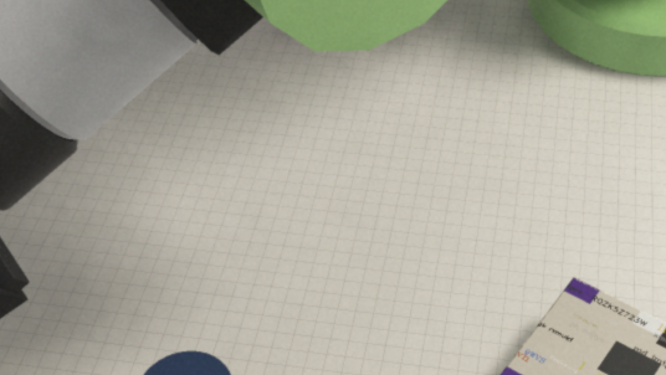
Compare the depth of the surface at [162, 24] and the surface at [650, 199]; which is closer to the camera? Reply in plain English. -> Out of the surface at [162, 24] and the surface at [650, 199], closest to the camera is the surface at [162, 24].
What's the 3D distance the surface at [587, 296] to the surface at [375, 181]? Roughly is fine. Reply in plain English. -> The surface at [587, 296] and the surface at [375, 181] are 137 mm apart.
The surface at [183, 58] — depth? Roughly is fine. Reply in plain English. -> The surface at [183, 58] is at a depth of 606 mm.
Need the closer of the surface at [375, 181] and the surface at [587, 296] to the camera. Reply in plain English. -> Checking the surface at [375, 181] against the surface at [587, 296], the one with less depth is the surface at [587, 296].
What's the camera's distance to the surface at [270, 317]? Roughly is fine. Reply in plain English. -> The camera's distance to the surface at [270, 317] comes out to 476 mm.
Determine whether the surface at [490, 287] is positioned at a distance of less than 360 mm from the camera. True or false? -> False
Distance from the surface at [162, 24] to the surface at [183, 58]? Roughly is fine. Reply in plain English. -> Measured point to point, the surface at [183, 58] and the surface at [162, 24] are 265 mm apart.
